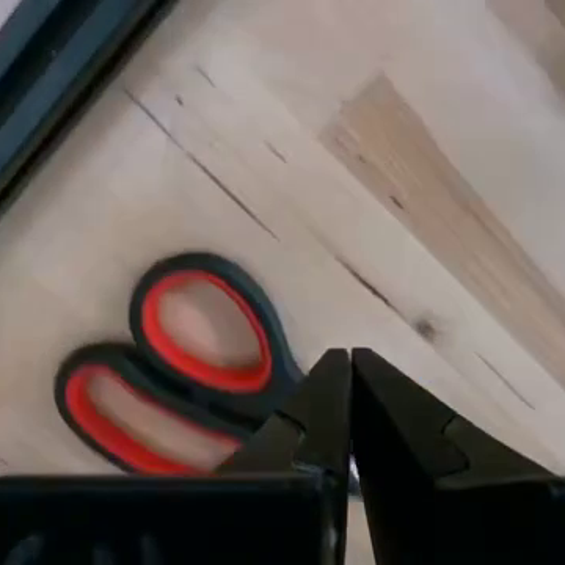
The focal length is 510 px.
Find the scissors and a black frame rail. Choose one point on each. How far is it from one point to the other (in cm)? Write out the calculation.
Scissors: at (220, 399), depth ≈ 15.4 cm
Black frame rail: at (63, 44), depth ≈ 11.7 cm
Offset across the image ≈ 9.5 cm
Depth offset = 15.4 − 11.7 = 3.7 cm
Straight-line distance = √(offset across the image² + depth offset²) = √(9.5² + 3.7²) = 10.2 cm
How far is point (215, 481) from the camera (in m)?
0.036
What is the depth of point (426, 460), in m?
0.061
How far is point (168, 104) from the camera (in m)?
0.137
